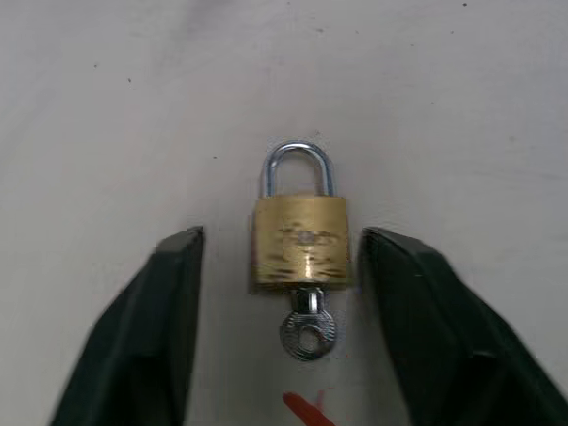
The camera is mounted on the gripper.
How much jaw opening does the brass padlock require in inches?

~0.9 inches

